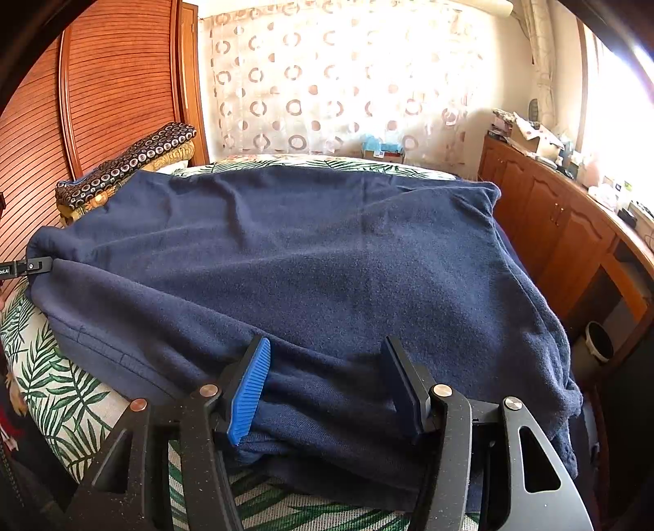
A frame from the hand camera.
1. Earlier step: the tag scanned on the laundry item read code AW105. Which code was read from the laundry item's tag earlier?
The code read from the tag was AW105.
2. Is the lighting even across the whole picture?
No, the window area at the upper right is overexposed while the lower corners are dark.
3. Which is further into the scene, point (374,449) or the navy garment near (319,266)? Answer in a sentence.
Comparing the navy garment near (319,266) and point (374,449), the more distant object is the navy garment near (319,266).
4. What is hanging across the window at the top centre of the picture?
A curtain with a circle pattern
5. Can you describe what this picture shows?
A wide-angle view of a bedroom shows a black gripper in front of a dark blue piece of fabric spread on a bed with leaf-print bedding, with wooden furniture on both sides.
